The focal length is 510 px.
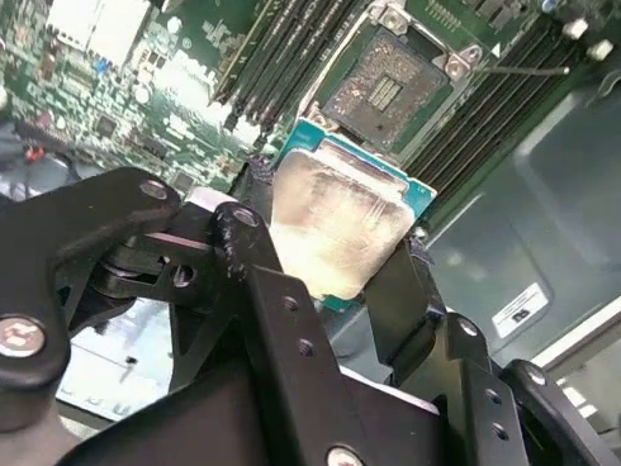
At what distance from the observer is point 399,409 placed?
0.286 ft

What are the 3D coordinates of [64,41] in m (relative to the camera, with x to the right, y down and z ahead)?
(-0.140, -0.109, 0.284)

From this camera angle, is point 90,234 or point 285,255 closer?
point 90,234

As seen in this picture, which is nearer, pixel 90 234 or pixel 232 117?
pixel 90 234

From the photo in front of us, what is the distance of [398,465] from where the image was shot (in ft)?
0.247

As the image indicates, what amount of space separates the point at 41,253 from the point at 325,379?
46mm

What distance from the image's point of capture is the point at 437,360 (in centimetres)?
11.0

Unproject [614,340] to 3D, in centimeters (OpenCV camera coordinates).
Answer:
(12.7, 4.5, 21.0)

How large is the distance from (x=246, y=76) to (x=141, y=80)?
0.063 metres

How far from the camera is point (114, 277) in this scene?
96 millimetres

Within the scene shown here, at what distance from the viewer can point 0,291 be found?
0.063 metres

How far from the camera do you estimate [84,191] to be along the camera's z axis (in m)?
0.092

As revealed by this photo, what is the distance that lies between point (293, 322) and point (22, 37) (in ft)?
0.947

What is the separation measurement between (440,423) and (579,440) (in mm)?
30

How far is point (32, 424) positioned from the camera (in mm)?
60

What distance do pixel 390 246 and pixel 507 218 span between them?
0.577ft

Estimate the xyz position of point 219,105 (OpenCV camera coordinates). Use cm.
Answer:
(-5.5, -7.7, 30.6)

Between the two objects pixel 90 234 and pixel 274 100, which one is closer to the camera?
pixel 90 234

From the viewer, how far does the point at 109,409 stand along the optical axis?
339mm

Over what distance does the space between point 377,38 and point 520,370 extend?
0.729 ft

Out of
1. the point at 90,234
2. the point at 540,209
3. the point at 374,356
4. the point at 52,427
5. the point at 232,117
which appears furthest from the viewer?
the point at 374,356

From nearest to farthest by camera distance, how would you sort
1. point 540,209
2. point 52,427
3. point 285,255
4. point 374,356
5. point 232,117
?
point 52,427 → point 285,255 → point 540,209 → point 232,117 → point 374,356

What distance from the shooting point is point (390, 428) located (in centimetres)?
8.2
